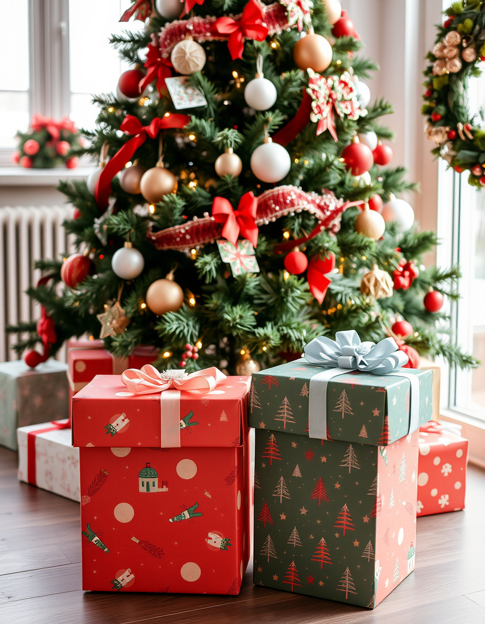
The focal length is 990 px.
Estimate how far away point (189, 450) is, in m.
1.518
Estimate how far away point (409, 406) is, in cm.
152.4
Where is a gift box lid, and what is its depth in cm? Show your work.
Location: (345, 403)
Edges: (249, 398), (431, 407)
Size in pixels = sqrt((431 - 249)^2 + (407 - 398)^2) = 182 px
Real size: about 27.6 cm
Distance from the camera = focal length * real size / size in pixels = 990 * 27.6 / 182 = 150.1 cm
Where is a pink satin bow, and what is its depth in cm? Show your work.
Location: (171, 380)
Edges: (122, 380), (222, 380)
Size in pixels = 222 - 122 = 100 px
Real size: about 15.8 cm
Distance from the camera = focal length * real size / size in pixels = 990 * 15.8 / 100 = 156.4 cm
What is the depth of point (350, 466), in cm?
148.9
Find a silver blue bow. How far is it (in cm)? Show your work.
Location: (356, 353)
Edges: (305, 348), (408, 358)
Size in pixels = sqrt((408 - 305)^2 + (358 - 348)^2) = 103 px
Real size: about 16.7 cm
Distance from the camera = focal length * real size / size in pixels = 990 * 16.7 / 103 = 160.5 cm
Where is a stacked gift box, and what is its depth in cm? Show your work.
Location: (336, 480)
Edges: (329, 598), (340, 371)
Size in pixels = sqrt((340 - 329)^2 + (598 - 371)^2) = 227 px
Real size: about 34.7 cm
Distance from the camera = focal length * real size / size in pixels = 990 * 34.7 / 227 = 151.3 cm
